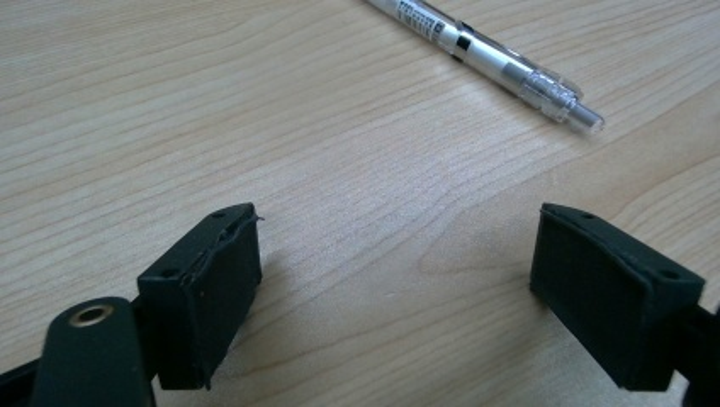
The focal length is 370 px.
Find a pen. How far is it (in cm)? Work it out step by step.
Position in the image: (484, 55)
Edges: (479, 71), (497, 43)
Size in the image = √((497 − 479)² + (71 − 43)²) = 33 px
Physical size ≈ 1.2 cm
Distance from the camera = focal length × physical size ÷ size in the image = 370 × 1.2 ÷ 33 = 13.5 cm
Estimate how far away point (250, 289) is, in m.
0.090
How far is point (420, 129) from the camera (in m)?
0.129
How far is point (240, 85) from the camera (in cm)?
13.9
